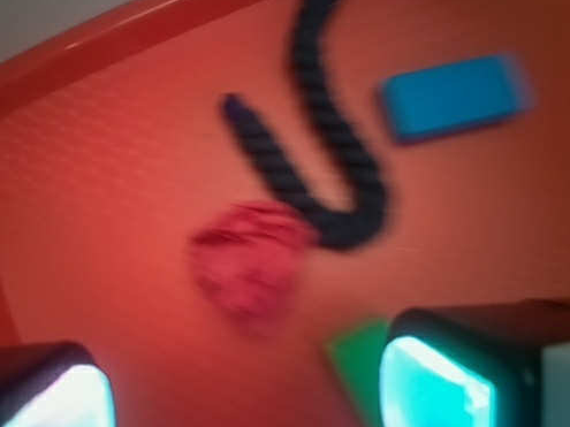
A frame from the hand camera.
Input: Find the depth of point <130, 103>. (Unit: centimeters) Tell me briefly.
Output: The z-distance from the camera to point <130, 103> is 19.4 cm.
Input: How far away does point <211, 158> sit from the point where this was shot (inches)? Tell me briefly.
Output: From where the picture was taken, point <211, 158> is about 7.5 in away.
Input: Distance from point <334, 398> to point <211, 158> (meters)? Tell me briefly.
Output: The estimated distance from point <334, 398> to point <211, 158> is 0.130 m.
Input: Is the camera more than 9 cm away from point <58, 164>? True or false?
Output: True.
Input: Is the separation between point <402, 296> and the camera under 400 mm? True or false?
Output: True.
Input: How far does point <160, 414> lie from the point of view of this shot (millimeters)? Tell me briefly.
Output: Point <160, 414> sits 171 mm from the camera.
